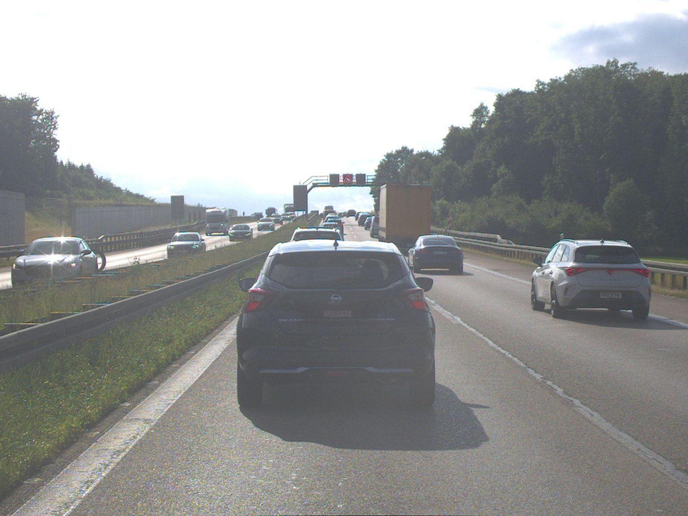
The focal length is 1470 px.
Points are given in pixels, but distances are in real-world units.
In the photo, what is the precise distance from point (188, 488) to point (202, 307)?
48.3 feet

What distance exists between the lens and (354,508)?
836 cm

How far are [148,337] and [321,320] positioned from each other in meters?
4.03

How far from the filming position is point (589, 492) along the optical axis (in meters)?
8.86

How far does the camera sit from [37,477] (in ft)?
30.4

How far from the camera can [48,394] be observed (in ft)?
36.1

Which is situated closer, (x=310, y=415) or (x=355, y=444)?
(x=355, y=444)

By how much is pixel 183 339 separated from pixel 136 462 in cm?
864

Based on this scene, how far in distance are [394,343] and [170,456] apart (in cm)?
278

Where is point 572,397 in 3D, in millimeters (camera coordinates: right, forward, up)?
(2146, 13848, -1302)

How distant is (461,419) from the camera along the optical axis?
12.3 metres

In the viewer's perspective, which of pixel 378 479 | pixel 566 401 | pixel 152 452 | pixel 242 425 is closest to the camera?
pixel 378 479

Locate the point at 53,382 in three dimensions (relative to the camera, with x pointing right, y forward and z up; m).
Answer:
(-2.43, 12.34, -1.03)

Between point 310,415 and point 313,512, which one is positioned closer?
point 313,512

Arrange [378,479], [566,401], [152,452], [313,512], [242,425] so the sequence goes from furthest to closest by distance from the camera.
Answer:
[566,401] → [242,425] → [152,452] → [378,479] → [313,512]

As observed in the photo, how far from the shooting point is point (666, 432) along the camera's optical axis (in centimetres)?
1153

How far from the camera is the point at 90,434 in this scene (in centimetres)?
1123

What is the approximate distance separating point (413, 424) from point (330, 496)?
328 centimetres

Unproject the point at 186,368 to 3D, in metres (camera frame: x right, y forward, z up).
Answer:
(-1.80, 16.92, -1.26)

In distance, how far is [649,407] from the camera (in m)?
13.2

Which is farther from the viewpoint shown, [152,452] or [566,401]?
[566,401]

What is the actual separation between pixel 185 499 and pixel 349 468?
59.5 inches

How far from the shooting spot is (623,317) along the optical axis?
89.8 feet
